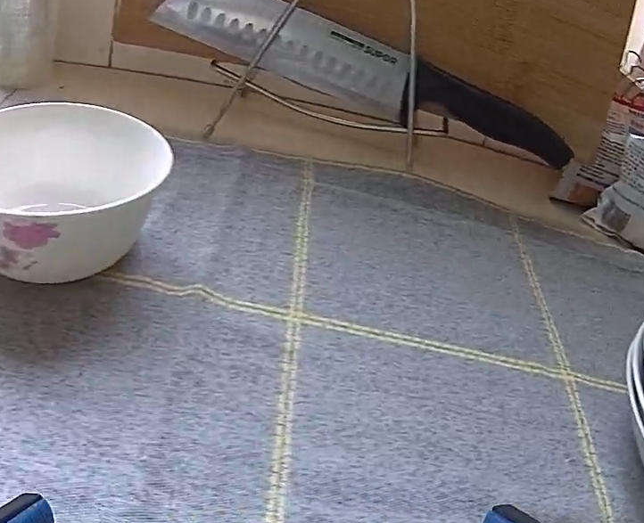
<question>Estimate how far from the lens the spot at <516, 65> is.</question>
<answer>about 0.448 metres</answer>
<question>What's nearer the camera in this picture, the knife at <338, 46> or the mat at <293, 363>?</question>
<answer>the mat</answer>
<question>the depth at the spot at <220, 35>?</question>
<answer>about 0.429 metres</answer>
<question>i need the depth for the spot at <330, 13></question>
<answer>about 0.426 metres</answer>
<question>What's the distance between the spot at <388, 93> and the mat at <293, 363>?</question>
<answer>about 0.226 metres</answer>
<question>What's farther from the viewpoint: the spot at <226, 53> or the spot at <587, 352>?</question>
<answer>the spot at <226, 53></answer>
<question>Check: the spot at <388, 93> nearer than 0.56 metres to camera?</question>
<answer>yes</answer>
